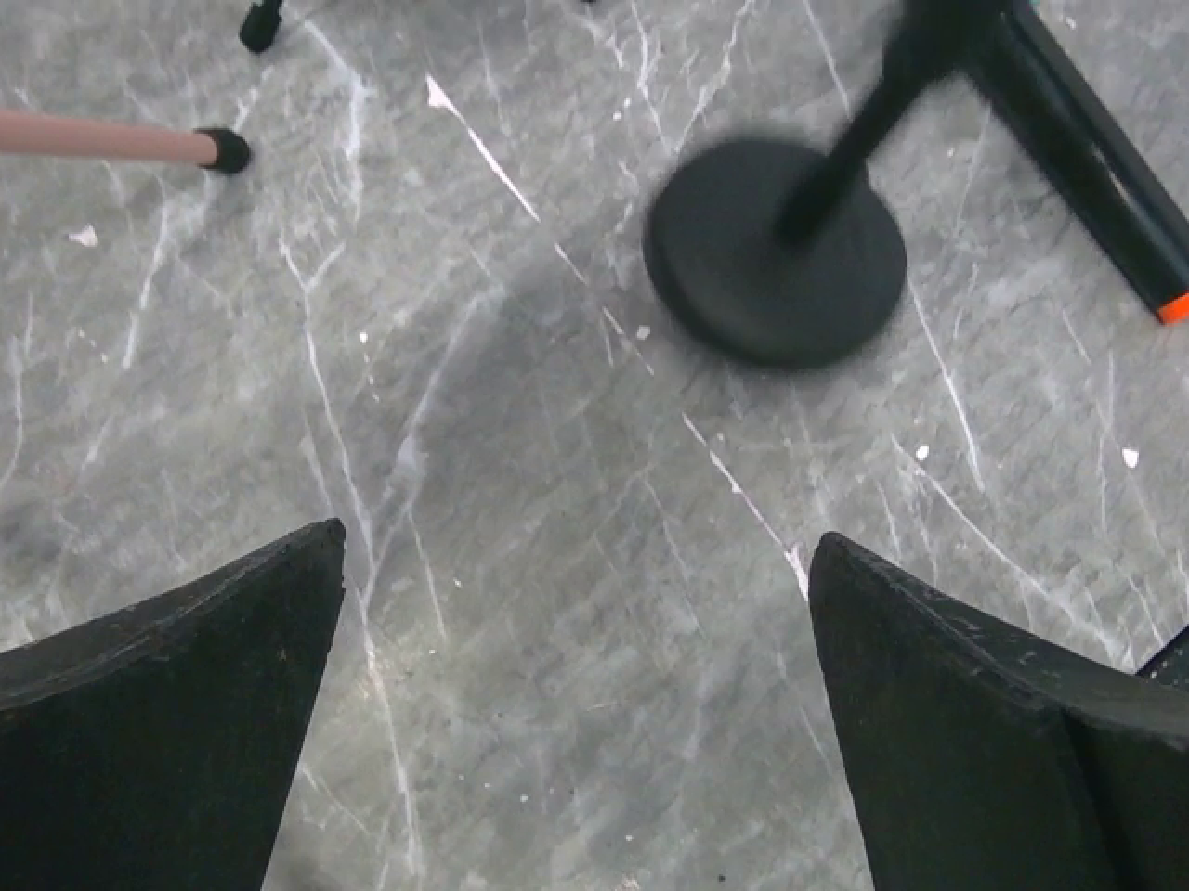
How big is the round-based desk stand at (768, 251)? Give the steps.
Physical size: about 10.7 cm
Edges: (649, 217), (901, 290)
Size in the image = sqrt((901 - 649)^2 + (290 - 217)^2) = 262 px
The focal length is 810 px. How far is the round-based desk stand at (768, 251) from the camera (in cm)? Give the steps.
Distance from the camera = focal length * physical size / size in the image = 810 * 10.7 / 262 = 33.1 cm
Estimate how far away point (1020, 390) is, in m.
0.391
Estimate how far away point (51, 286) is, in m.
0.356
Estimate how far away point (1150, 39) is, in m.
0.466
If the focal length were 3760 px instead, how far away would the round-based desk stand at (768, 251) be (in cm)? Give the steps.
Distance from the camera = focal length * physical size / size in the image = 3760 * 10.7 / 262 = 153.6 cm
